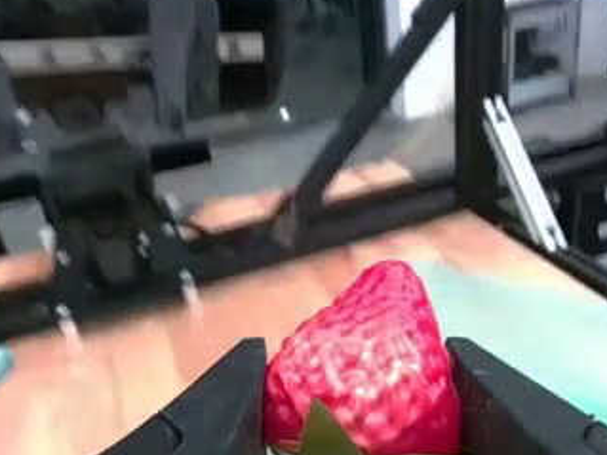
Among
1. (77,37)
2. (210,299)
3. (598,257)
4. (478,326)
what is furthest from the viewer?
(598,257)

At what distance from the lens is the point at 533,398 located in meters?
0.080

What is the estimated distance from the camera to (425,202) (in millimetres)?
630

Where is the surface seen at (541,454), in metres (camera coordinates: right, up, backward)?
(0.027, -0.025, -0.068)

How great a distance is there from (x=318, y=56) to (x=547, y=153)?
3.162 m

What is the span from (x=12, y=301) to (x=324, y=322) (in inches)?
20.55

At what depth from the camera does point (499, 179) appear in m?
0.621

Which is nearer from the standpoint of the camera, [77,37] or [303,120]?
[77,37]

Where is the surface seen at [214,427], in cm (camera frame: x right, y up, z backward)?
(-1.0, -2.3, -6.9)

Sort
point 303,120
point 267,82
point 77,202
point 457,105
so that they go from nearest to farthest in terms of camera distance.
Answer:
point 267,82
point 77,202
point 457,105
point 303,120

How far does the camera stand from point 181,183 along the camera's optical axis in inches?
32.08

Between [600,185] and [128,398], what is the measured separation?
0.530 m

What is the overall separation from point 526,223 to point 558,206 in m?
0.127

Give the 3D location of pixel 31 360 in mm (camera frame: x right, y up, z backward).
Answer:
(-221, -108, -492)

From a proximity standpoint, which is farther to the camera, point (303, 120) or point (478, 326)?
point (303, 120)

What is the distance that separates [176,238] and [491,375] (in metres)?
0.515

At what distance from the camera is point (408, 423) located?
3.29 inches

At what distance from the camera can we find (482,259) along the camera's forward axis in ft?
1.806

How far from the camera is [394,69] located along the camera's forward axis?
54.8cm

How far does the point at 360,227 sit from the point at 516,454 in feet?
1.736

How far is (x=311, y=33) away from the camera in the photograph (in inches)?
144.12

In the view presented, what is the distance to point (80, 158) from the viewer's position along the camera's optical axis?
486 millimetres

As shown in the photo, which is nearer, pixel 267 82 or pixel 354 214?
pixel 267 82
